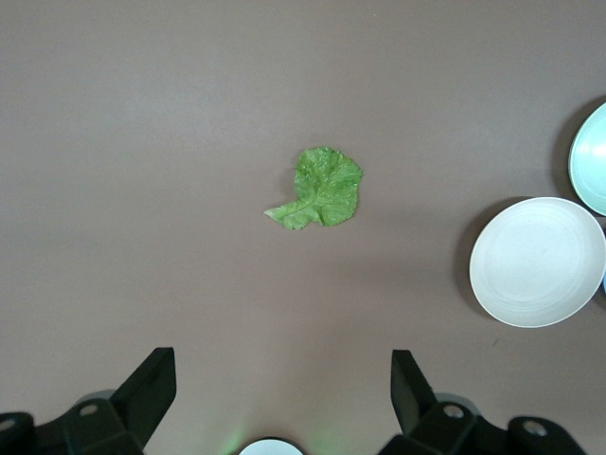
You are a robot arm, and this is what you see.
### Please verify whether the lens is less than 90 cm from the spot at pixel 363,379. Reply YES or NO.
YES

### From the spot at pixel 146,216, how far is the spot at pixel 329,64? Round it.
39 cm

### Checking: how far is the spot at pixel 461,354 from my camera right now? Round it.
67 cm

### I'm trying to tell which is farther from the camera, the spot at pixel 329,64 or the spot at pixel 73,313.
the spot at pixel 73,313

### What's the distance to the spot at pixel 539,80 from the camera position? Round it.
57 cm

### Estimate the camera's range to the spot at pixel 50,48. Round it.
58 cm

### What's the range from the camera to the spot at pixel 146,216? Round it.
63 cm

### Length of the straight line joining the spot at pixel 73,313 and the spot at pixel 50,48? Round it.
45 cm

